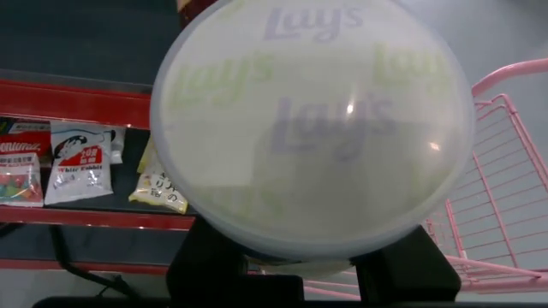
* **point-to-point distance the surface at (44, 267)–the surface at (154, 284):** 356mm
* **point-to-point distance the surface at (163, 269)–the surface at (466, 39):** 2807mm
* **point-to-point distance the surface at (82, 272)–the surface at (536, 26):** 3756mm
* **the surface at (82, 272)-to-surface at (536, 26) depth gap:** 1559mm
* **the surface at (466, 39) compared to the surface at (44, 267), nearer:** the surface at (44, 267)
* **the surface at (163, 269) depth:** 964mm
